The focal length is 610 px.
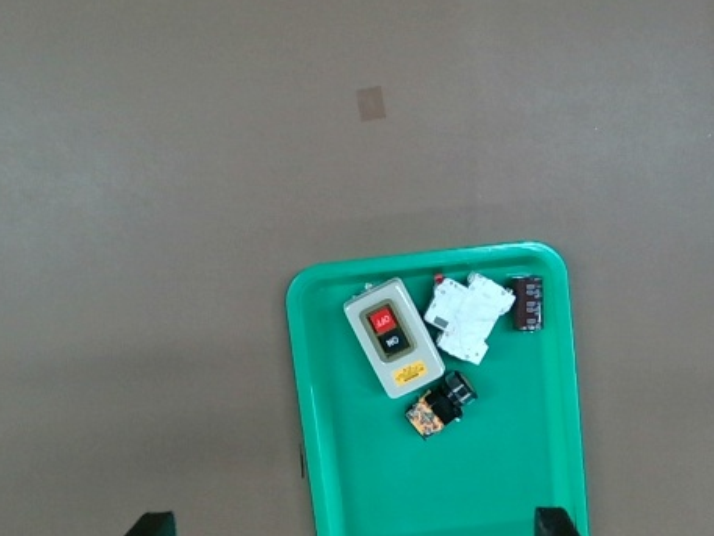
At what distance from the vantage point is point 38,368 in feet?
2.005

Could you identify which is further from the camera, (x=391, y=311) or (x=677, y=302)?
(x=677, y=302)

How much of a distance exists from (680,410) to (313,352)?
370mm

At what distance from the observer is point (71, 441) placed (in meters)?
0.615

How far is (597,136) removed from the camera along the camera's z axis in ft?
1.856

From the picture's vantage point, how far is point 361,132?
1.895 feet

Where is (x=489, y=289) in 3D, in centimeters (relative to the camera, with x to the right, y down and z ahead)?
(12.3, 2.0, 55.0)

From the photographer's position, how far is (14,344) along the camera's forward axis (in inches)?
24.04

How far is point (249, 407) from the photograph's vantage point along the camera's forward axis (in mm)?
602

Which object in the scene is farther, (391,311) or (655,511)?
(655,511)

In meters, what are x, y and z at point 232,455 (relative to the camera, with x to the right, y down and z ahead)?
(-0.124, 0.188, 0.607)

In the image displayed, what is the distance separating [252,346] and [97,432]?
0.589ft

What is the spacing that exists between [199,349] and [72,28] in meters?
0.321

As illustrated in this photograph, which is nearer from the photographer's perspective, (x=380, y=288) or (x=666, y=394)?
(x=380, y=288)

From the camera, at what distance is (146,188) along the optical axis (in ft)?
1.944

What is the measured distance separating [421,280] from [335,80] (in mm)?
204

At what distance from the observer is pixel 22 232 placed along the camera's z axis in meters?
0.602

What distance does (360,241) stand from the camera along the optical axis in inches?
23.02

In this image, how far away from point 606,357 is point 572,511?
156 millimetres

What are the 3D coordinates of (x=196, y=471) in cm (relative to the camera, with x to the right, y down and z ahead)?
(-16.1, 20.4, 61.0)

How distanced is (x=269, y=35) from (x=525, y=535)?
0.549 meters
